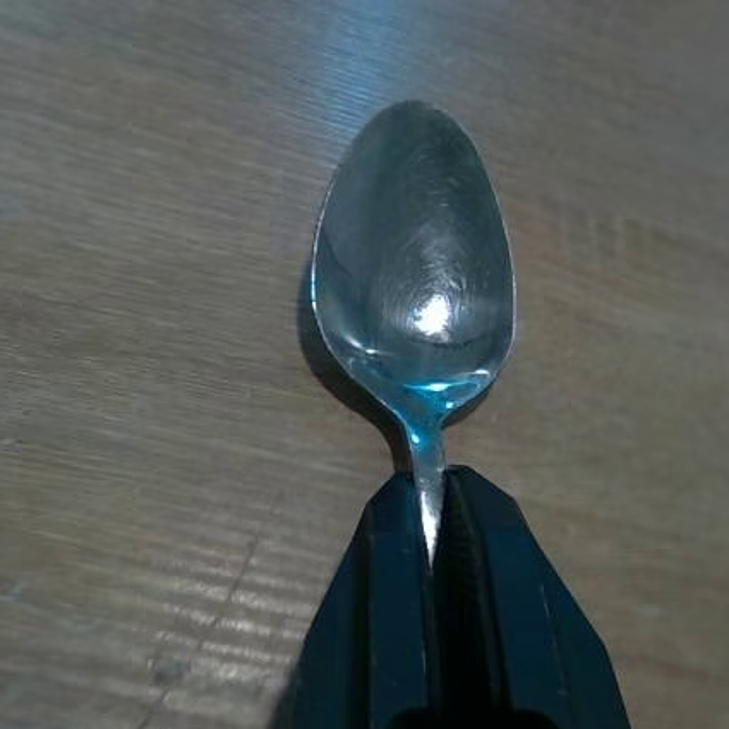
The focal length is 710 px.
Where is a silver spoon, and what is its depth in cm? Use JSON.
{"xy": [417, 285], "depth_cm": 12.1}
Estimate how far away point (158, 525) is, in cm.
12.2
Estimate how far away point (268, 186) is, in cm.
13.8
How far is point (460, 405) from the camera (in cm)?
11.7
